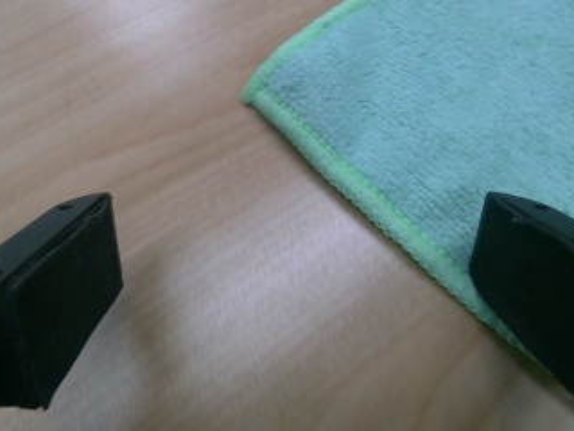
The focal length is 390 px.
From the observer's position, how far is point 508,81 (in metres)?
0.125

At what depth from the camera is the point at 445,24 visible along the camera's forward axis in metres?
0.133

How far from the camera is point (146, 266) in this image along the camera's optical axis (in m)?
0.104

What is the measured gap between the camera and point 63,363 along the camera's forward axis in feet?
0.221

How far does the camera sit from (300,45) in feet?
0.416

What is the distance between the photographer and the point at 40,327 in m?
0.062

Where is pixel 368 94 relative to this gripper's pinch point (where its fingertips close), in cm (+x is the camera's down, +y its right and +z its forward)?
(-4.0, 2.0, 1.0)

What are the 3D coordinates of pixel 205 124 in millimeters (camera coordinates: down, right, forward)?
(-29, -26, 123)

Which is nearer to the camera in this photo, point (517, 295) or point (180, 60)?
point (517, 295)

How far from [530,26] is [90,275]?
0.153 m

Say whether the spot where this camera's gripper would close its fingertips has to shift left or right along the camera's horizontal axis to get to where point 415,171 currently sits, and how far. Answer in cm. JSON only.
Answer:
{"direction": "right", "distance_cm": 3.1}

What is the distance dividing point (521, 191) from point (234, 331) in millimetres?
80

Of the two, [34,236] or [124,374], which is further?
[124,374]

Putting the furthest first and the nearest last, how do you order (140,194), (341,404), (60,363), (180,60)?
(180,60) > (140,194) > (341,404) > (60,363)

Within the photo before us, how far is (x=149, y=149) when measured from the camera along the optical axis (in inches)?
4.71

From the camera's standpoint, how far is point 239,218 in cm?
11.0

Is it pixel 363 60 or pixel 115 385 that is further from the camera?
pixel 363 60

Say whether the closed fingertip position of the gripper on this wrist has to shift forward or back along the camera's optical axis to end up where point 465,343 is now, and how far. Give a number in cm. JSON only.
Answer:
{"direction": "back", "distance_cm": 1.7}

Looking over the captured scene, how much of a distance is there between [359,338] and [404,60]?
0.291ft

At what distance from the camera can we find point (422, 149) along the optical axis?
114 mm

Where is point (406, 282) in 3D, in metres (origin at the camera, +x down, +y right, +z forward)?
(0.017, 0.030, 0.101)

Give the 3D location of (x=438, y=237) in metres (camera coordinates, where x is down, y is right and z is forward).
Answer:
(0.006, 0.040, 0.105)

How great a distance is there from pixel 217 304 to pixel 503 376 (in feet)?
0.229

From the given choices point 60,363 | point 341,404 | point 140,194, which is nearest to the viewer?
point 60,363

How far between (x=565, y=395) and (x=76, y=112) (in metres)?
0.157

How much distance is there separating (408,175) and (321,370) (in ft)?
0.189

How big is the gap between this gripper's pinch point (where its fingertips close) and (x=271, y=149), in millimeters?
25
